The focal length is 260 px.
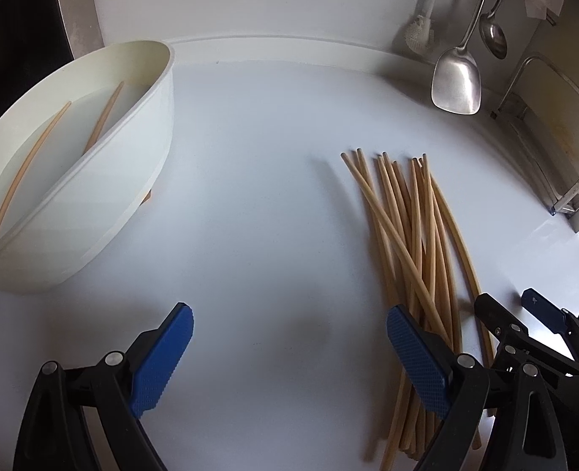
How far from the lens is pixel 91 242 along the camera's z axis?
5.05 inches

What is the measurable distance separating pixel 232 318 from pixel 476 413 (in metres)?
0.129

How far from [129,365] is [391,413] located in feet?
0.455

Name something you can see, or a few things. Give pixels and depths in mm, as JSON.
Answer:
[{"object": "white brush", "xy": [422, 32], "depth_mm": 243}, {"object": "white oval tub", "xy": [121, 188], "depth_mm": 131}]

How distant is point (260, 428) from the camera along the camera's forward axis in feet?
0.368

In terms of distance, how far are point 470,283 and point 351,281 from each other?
0.101 meters

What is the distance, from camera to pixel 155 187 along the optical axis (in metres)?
0.186

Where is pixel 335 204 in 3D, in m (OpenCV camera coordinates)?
(0.034, -0.023, 0.189)

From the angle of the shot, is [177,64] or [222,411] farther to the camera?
[177,64]

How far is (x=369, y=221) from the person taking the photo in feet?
0.603

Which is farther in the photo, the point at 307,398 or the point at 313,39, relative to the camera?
the point at 313,39

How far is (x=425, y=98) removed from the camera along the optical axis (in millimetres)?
301

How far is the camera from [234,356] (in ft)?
0.433

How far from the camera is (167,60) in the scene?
0.546 ft

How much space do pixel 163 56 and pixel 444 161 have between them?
0.296 metres

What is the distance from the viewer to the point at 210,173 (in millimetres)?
195

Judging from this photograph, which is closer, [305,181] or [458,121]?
[305,181]

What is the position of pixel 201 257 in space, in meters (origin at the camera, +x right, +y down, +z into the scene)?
(-0.057, 0.014, 0.160)
